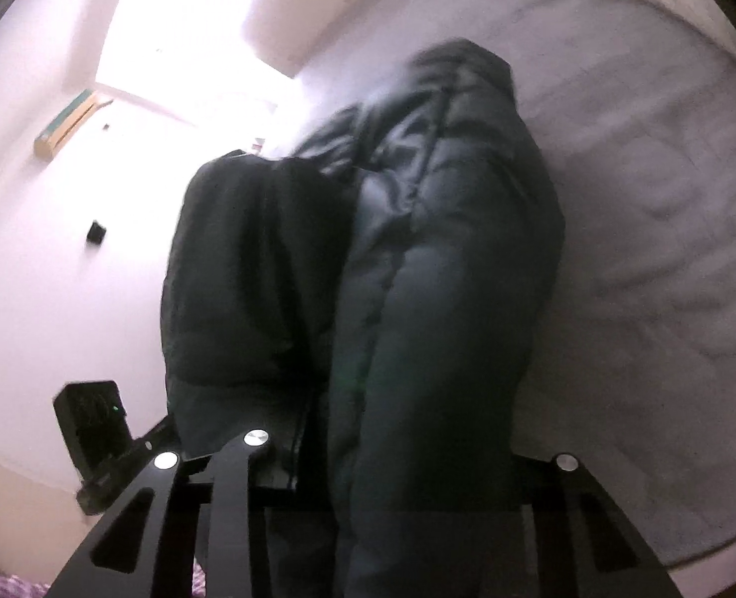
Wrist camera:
Range to point x=250, y=100?

~230.0 centimeters

Check whether point x=590, y=322 lies at a greater depth than point x=290, y=118.

nope

Point x=577, y=433 closer than 30 centimeters to the lens?

yep

Depth of point x=311, y=70 from the viewer?

~104.3 centimeters

Which of point x=358, y=91 and point x=209, y=138 is the camera farther from?

point x=209, y=138

In three-dimensional space, how far apart are point x=290, y=118 and point x=590, y=322?

~110.3 centimeters

